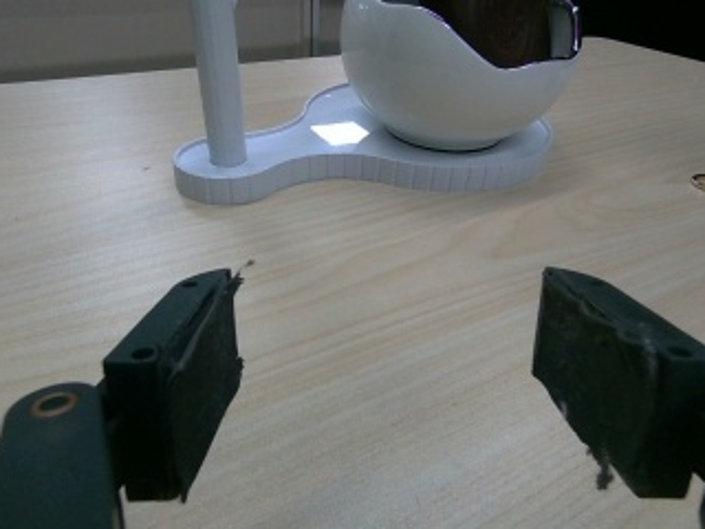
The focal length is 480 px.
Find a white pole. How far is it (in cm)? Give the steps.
Position in the image: (225, 117)
Edges: (201, 84), (238, 82)
Size in pixels = √((238 - 201)² + (84 - 82)²) = 37 px
Physical size ≈ 1.8 cm
Distance = focal length × physical size / size in pixels = 480 × 1.8 / 37 = 23.4 cm
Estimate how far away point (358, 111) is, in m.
0.332
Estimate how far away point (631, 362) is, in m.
0.069
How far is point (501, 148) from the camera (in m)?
0.294
